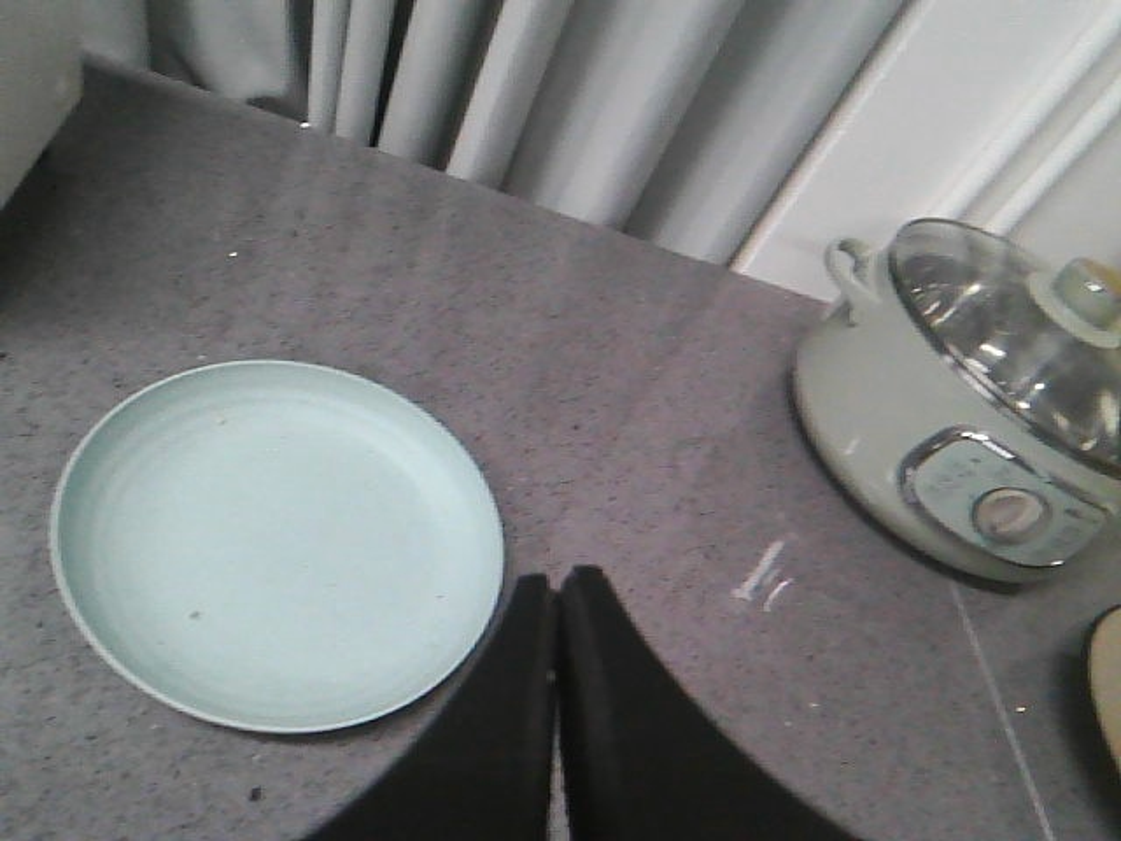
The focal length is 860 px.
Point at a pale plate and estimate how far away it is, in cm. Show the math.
Location: (277, 538)
Endpoints: (51, 546), (501, 546)
Apparent size = 501 - 51 = 450 px
Actual size ≈ 19.6 cm
Depth = focal length · actual size / apparent size = 860 · 19.6 / 450 = 37.5 cm
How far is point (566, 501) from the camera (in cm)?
50.9
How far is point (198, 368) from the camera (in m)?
0.43
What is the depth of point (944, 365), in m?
0.54
